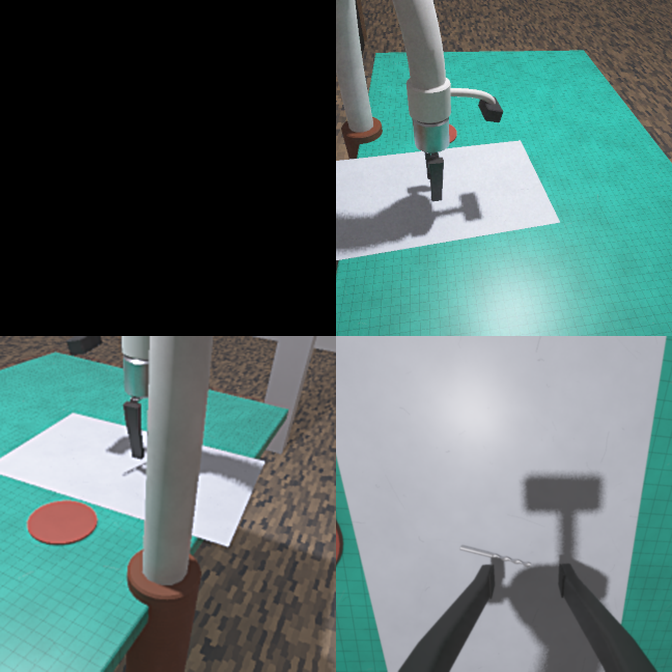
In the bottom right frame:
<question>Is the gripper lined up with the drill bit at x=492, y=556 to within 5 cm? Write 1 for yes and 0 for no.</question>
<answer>1</answer>
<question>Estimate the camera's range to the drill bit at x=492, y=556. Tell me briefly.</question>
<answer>Estimated at 19.1 cm.</answer>
